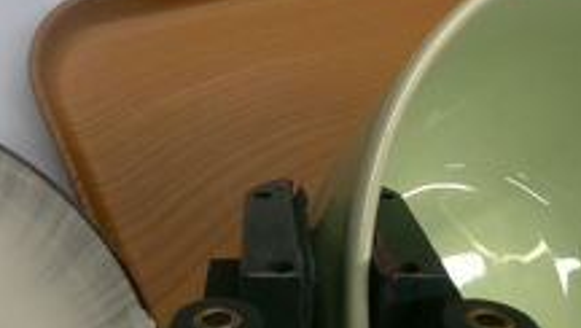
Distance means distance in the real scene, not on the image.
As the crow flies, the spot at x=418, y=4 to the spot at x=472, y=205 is 14 cm.
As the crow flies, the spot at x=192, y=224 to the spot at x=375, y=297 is 12 cm.
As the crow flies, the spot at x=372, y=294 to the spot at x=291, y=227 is 2 cm.
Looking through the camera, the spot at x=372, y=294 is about 8 cm away.
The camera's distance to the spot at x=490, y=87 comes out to 14 cm.
